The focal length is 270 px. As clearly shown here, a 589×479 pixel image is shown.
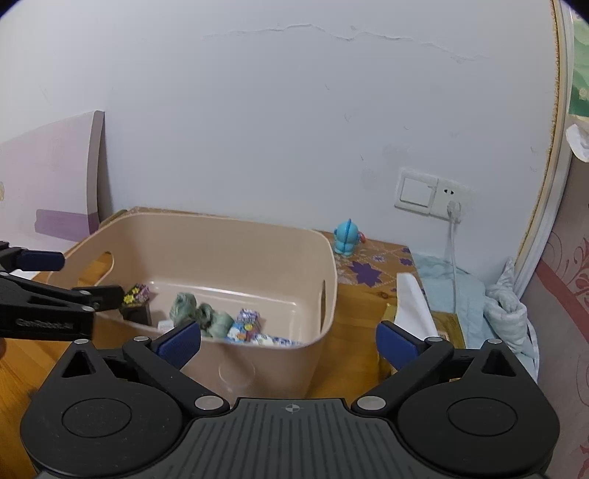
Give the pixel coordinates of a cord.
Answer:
(453, 213)

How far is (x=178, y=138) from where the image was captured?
0.57 m

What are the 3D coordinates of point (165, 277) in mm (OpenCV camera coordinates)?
(-199, 29, 394)

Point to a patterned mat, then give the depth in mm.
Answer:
(368, 272), 491 mm

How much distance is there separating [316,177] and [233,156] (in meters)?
0.19

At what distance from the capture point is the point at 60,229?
2.098ft

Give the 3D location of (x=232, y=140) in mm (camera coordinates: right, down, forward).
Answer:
(-135, -262, 563)

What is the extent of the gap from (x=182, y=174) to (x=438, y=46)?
0.66 metres

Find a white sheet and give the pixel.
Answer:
(412, 306)

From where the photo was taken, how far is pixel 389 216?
589mm

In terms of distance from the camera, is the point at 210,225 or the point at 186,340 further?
the point at 210,225

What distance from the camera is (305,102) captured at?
0.50 m

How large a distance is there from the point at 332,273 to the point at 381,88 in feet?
1.40

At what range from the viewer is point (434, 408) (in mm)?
51

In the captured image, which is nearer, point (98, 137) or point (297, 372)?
point (297, 372)

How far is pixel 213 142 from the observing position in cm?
57.2

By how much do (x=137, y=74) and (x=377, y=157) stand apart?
62.7 centimetres

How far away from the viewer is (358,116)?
0.50 meters

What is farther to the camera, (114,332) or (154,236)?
(154,236)

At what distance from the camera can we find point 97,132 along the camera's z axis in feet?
1.83
